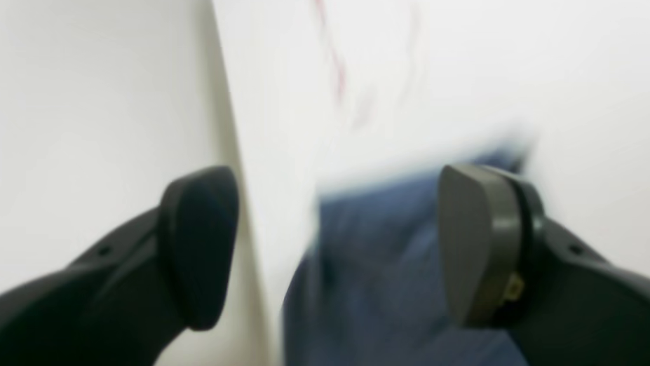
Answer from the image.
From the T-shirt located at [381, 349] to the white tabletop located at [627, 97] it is 235 millimeters.
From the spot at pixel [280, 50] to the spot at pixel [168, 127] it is 340 millimeters.
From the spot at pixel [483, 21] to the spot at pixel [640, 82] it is 106 millimeters.
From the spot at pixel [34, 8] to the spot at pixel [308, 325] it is 634 millimeters.
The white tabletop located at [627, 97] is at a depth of 206 millimeters.
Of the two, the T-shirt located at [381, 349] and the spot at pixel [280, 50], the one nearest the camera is the T-shirt located at [381, 349].
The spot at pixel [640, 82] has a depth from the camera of 203 millimeters.
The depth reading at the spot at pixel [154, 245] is 81 millimeters.
